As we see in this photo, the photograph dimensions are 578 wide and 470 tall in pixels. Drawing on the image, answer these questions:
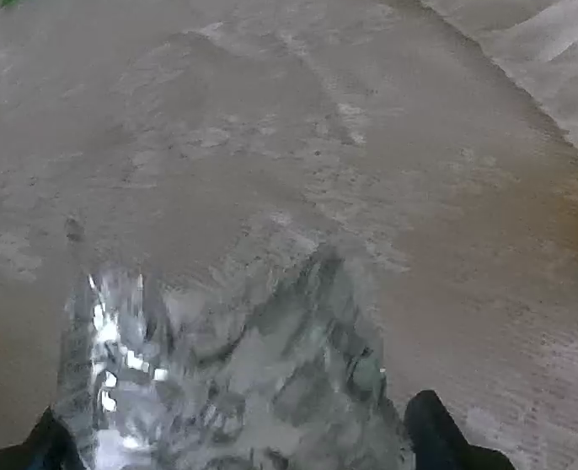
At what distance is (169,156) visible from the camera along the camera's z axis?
0.735 ft

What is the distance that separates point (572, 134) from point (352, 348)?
0.534 feet

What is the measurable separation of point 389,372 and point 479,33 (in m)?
0.18

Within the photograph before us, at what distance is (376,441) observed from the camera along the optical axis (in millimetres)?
101

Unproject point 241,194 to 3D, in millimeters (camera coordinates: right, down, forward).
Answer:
(-19, -16, 209)

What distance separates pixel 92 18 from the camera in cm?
28.7

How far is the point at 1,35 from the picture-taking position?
0.971ft

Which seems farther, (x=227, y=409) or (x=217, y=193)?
(x=217, y=193)

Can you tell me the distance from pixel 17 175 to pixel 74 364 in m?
0.17

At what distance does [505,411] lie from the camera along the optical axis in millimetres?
157

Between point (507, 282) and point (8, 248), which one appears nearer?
point (507, 282)

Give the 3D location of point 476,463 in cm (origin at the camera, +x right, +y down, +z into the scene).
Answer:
(3.5, 4.1, 8.5)

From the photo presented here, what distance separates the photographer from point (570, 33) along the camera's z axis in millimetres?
225

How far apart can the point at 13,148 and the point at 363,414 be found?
0.23 meters

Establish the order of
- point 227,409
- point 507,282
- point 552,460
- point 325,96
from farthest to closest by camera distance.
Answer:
point 325,96, point 507,282, point 552,460, point 227,409

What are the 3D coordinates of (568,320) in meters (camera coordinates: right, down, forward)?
(0.102, 0.029, 0.168)

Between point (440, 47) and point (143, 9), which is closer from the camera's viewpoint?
point (440, 47)

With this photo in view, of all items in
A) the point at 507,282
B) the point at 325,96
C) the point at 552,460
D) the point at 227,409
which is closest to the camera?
the point at 227,409

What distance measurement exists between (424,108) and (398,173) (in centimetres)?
3.8

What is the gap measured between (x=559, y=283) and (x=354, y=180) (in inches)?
3.53

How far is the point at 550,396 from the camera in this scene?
0.16m

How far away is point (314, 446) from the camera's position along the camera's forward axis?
9.9 centimetres

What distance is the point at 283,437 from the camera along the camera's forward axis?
3.92 inches
